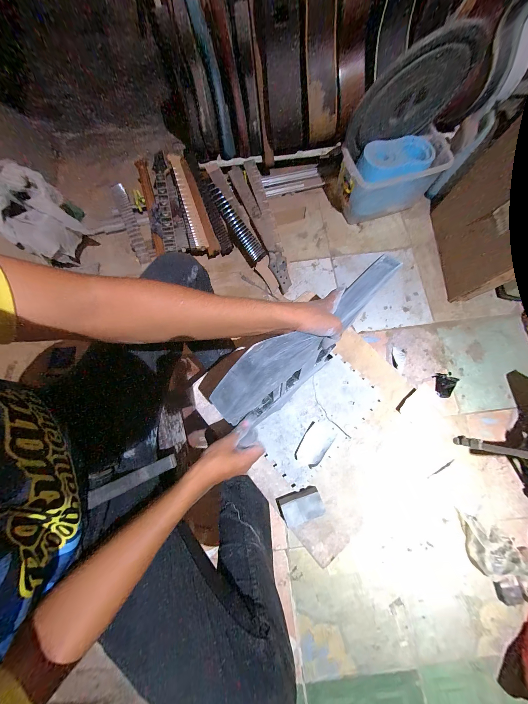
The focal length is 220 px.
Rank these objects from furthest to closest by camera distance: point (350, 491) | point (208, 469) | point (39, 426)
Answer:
1. point (350, 491)
2. point (208, 469)
3. point (39, 426)

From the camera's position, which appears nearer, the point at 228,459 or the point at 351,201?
the point at 228,459

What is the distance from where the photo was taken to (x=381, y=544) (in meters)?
0.834

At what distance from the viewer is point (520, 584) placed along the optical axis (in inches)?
29.87

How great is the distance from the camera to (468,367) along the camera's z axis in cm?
96.6

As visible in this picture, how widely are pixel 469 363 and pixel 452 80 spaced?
102.5 centimetres

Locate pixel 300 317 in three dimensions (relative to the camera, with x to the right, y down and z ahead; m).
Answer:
(0.051, -0.048, 0.314)

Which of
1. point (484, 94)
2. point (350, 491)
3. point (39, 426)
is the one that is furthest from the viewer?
point (484, 94)

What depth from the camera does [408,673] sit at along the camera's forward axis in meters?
0.760

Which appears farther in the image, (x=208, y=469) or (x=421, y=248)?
(x=421, y=248)

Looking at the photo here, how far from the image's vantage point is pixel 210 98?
3.202ft

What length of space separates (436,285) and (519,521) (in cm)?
97.6

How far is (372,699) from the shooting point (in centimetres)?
74.2

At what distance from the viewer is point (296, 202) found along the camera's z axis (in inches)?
44.26

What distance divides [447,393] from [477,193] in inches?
32.58

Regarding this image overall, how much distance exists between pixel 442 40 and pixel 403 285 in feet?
2.358

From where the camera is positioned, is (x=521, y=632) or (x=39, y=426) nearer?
(x=39, y=426)

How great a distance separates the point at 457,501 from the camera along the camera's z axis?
84.7cm

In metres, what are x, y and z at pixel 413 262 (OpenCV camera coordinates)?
(0.698, -0.419, 1.047)

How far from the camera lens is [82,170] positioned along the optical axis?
3.736 ft

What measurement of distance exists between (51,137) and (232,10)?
97.7 cm

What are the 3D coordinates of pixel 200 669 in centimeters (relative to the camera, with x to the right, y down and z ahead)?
(-9.0, 45.1, 31.9)

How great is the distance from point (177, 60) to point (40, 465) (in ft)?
4.356
